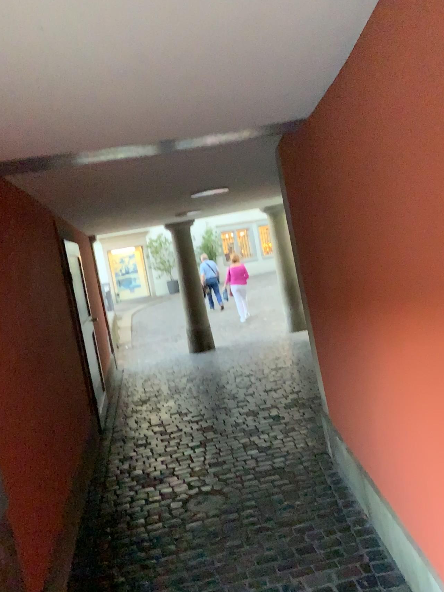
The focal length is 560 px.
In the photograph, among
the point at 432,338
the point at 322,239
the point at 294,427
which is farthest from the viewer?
the point at 294,427

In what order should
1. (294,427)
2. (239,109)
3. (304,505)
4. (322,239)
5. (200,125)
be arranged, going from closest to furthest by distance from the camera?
(239,109)
(200,125)
(322,239)
(304,505)
(294,427)

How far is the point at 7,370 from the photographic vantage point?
2409 millimetres

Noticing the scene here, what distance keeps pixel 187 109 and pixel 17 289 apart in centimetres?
137

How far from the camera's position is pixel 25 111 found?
1.73 m

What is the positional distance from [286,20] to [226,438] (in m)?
3.44

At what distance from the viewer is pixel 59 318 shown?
13.9ft

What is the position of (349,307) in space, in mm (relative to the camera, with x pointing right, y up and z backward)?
(547, -50, -2410)

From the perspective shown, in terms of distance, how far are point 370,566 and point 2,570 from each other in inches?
58.5

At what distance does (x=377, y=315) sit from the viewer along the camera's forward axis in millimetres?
1961

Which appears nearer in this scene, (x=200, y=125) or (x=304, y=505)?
(x=200, y=125)

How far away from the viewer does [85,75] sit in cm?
149

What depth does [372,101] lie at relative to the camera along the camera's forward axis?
1.56 m

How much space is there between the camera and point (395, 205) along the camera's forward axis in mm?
1558

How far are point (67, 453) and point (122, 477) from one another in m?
0.44

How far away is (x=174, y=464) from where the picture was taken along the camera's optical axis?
3924 mm

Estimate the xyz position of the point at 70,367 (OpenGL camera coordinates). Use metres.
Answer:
(-1.17, -0.55, -4.27)

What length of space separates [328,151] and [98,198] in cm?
273

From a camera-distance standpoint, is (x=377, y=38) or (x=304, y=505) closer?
(x=377, y=38)

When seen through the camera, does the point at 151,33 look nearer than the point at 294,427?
Yes

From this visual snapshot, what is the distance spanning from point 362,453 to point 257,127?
1.67 m

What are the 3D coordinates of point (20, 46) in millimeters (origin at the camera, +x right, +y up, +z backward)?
(-449, 556, -1220)

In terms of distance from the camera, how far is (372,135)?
1.63m
